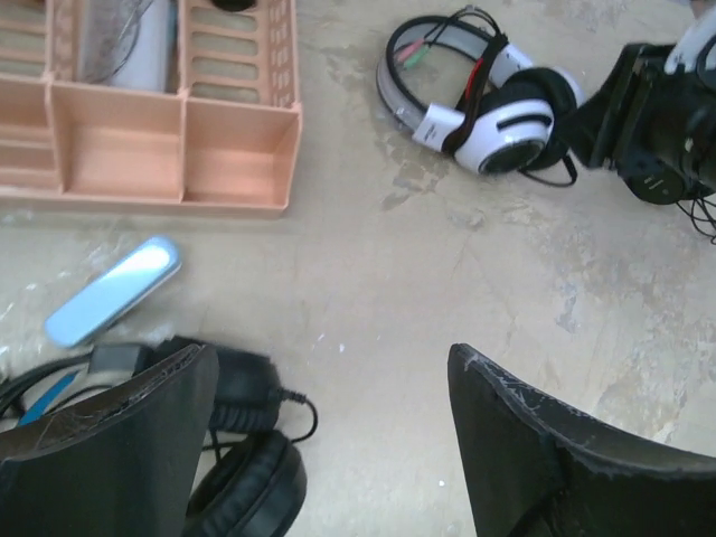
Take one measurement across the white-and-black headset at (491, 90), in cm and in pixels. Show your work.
Actual size ≈ 12.9 cm
Opposite edges: (456, 160), (515, 46)
Size in pixels = √((515 − 456)² + (160 − 46)²) = 128 px
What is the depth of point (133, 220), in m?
0.388
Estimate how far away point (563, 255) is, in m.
0.552
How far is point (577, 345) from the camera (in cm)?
54.4
